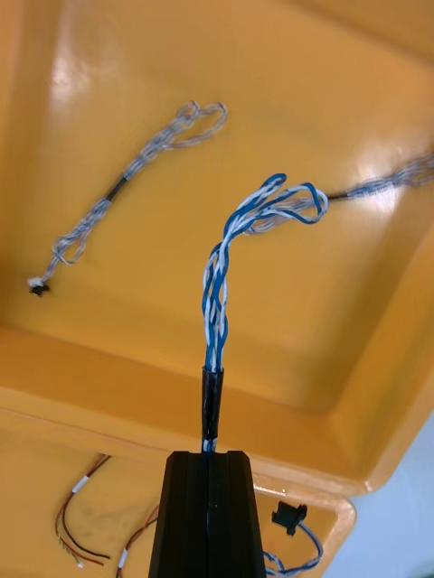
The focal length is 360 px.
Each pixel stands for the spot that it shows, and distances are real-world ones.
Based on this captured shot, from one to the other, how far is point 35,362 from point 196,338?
4.64 inches

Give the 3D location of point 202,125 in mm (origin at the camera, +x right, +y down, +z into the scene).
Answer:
(-4, -108, 235)

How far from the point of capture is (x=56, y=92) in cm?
22.7

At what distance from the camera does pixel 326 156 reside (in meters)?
0.245

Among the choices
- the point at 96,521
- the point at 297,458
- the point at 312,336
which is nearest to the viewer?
the point at 297,458

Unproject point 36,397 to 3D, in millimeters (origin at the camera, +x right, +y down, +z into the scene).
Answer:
(-109, 69, 223)

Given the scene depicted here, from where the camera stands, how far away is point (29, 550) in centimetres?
34.6

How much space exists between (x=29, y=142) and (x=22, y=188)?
0.031 meters

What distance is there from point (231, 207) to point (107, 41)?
12.9 cm

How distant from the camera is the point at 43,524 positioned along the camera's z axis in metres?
0.336

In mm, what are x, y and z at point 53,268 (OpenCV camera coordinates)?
(-114, -15, 260)

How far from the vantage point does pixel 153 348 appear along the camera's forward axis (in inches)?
11.21

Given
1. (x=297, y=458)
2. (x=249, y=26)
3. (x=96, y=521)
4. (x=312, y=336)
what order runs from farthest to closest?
(x=96, y=521) → (x=312, y=336) → (x=297, y=458) → (x=249, y=26)

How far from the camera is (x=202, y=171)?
24.4 centimetres

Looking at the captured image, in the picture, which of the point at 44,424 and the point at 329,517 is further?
the point at 329,517

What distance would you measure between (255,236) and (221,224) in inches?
1.02

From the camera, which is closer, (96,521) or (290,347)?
(290,347)

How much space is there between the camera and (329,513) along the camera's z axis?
0.866 feet

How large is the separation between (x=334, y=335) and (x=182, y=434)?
142 mm

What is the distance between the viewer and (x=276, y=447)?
0.256m

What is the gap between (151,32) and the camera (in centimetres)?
21.9

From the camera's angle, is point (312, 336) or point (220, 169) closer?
point (220, 169)

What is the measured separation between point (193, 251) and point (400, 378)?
0.171 metres
